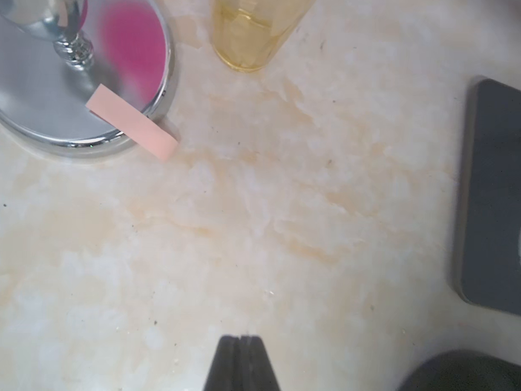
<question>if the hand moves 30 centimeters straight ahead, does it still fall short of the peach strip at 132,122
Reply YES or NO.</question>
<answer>NO</answer>
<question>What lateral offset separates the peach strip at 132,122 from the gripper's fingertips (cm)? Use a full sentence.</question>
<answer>Centering the tool tip on the peach strip at 132,122 calls for a sideways translation of 7.2 centimeters left.</answer>
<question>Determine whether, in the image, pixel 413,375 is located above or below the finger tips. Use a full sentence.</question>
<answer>Pixel 413,375 appears below the finger tips in the image.</answer>
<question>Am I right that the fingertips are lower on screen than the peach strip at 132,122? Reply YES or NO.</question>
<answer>YES.</answer>
